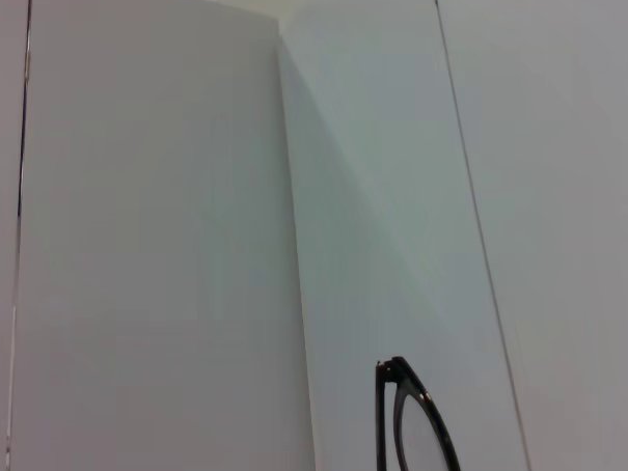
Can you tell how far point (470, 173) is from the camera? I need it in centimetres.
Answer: 60.3 centimetres
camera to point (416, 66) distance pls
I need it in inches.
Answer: 26.5 inches
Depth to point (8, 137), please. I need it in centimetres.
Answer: 75.1 centimetres
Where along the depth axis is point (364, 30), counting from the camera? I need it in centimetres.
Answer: 76.9 centimetres
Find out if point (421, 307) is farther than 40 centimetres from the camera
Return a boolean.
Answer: True
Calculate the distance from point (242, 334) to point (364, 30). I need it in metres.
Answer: 0.416 metres
